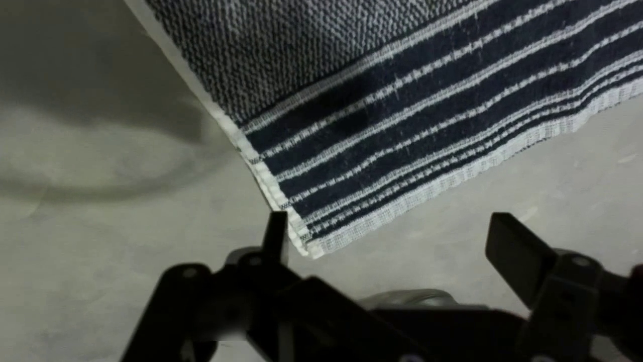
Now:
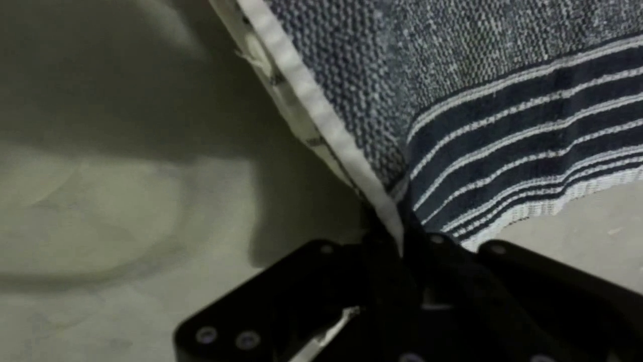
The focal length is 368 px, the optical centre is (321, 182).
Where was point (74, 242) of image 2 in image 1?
[68, 237]
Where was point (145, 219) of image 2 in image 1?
[118, 213]
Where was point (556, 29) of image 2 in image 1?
out of view
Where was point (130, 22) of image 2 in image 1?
[38, 52]
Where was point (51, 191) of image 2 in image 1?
[33, 202]
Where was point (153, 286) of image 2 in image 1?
[146, 262]
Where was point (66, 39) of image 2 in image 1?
out of view
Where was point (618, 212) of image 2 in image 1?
[627, 139]
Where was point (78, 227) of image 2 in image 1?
[66, 226]
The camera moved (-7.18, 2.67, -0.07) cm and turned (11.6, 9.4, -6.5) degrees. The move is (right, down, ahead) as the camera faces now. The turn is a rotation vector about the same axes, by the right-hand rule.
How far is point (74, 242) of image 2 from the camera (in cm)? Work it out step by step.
Match in image 1: (68, 237)
Lens distortion: small
Corrected for the turn = (68, 237) rotated by (-11.6, -9.4, 6.5) degrees = (-60, 292)
Parallax in x = -60 - 74 = -134 px
Pixels from centre = -60 - 321 = -381 px
Depth = (focal length * move right - pixels from centre * move ahead) / parallax = (368 * (-7.18) - (-381) * (-0.07)) / (-134) = (-2642.24 - 26.67) / (-134) = -2668.91 / (-134) = 19.9 cm
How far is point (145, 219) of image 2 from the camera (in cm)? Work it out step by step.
Match in image 1: (118, 213)
Lens distortion: small
Corrected for the turn = (118, 213) rotated by (-11.6, -9.4, 6.5) degrees = (14, 268)
Parallax in x = 14 - 145 = -131 px
Pixels from centre = 14 - 321 = -307 px
Depth = (focal length * move right - pixels from centre * move ahead) / parallax = (368 * (-7.18) - (-307) * (-0.07)) / (-131) = (-2642.24 - 21.49) / (-131) = -2663.73 / (-131) = 20.3 cm
